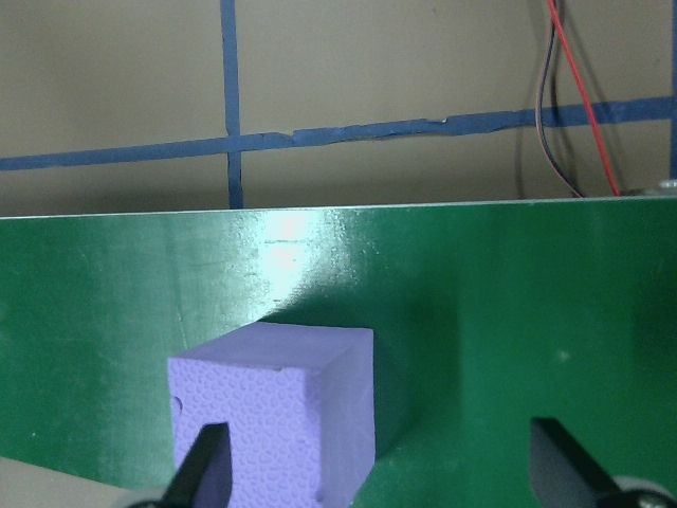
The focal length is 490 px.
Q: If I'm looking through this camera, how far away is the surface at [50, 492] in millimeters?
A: 401mm.
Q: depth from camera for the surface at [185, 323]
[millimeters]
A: 248mm.
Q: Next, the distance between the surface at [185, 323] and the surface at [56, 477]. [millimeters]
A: 260mm.
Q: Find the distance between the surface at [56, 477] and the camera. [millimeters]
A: 396mm.
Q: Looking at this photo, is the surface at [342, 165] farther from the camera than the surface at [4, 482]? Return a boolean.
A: False
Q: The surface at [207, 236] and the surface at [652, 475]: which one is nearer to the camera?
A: The surface at [652, 475].
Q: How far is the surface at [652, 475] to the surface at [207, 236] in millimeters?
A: 209mm.
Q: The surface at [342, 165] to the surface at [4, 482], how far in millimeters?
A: 410mm.
